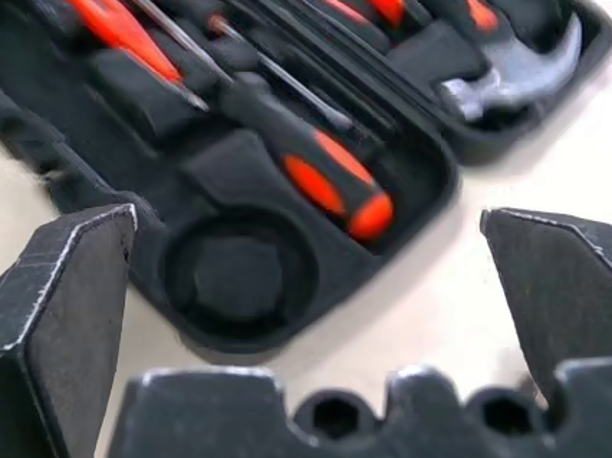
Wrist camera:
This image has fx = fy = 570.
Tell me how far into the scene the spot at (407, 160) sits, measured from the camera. Approx. 24.5 centimetres.
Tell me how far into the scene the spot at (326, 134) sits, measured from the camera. Approx. 24.6 centimetres.
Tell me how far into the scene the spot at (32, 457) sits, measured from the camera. Approx. 6.3 centimetres.
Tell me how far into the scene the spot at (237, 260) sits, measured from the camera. Approx. 20.6 centimetres.
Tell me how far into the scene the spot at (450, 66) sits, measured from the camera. Approx. 27.5 centimetres.
